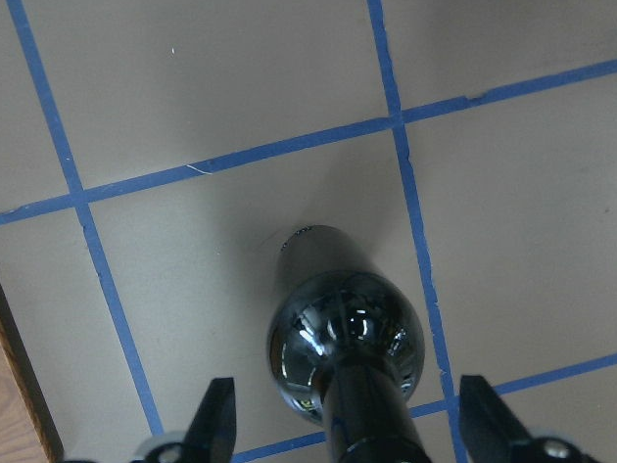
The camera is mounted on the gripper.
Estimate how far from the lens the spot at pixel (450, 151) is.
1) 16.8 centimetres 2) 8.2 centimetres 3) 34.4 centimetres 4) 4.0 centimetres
3) 34.4 centimetres
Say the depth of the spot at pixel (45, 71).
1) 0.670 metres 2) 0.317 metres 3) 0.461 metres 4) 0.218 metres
2) 0.317 metres
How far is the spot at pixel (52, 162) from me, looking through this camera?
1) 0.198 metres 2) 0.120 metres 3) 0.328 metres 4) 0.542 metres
3) 0.328 metres
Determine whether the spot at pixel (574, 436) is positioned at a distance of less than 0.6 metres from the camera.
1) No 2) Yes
2) Yes
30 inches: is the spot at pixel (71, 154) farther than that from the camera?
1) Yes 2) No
2) No
